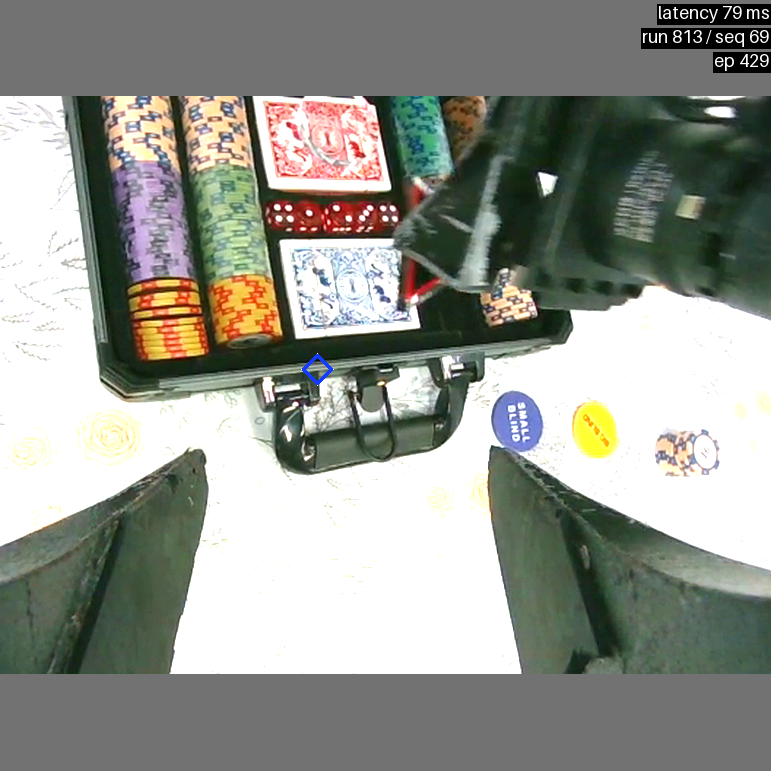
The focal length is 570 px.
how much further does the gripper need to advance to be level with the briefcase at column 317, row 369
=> 5.6 inches in the pointing direction.
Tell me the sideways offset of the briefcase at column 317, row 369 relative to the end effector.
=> 0.7 inches to the left, more or less.
